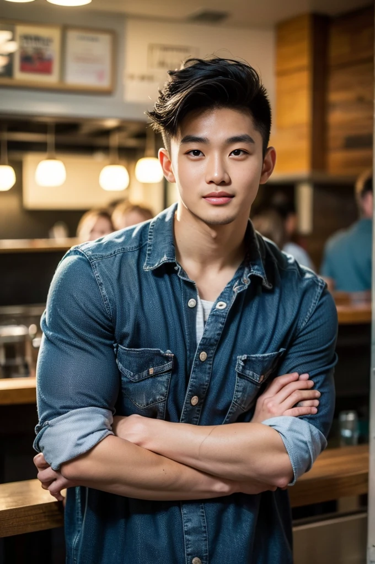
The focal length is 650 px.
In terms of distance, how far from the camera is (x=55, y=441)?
1.17 metres

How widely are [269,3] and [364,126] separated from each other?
3.99 ft

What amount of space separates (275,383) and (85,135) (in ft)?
23.3

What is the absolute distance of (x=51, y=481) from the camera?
1.27 m

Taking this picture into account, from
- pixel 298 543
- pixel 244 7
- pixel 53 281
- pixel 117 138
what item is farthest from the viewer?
pixel 117 138

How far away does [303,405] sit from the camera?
1325 mm

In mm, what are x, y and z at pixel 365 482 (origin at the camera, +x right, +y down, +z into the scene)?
(476, 536, 1748)

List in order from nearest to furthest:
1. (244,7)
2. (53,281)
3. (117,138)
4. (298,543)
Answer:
(53,281) → (298,543) → (244,7) → (117,138)

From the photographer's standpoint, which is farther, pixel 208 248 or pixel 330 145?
pixel 330 145

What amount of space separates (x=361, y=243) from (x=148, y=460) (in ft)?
9.36

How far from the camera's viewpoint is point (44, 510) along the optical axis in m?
1.42

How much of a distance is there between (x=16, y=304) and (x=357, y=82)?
3249mm

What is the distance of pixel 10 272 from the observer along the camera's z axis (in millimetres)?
4938

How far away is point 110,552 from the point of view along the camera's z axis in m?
1.32

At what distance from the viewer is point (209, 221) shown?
1219 millimetres

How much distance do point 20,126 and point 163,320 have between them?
6.42m

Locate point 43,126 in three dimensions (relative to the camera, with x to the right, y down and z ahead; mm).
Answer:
(-1599, -1734, 7277)

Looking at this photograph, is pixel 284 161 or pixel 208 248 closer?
pixel 208 248

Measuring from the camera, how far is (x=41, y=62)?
4594mm

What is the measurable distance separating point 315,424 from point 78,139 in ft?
24.0

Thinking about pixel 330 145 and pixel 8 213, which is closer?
pixel 330 145

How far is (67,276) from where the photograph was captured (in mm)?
1205

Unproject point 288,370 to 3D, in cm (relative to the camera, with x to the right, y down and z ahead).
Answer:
(21, 19, 137)
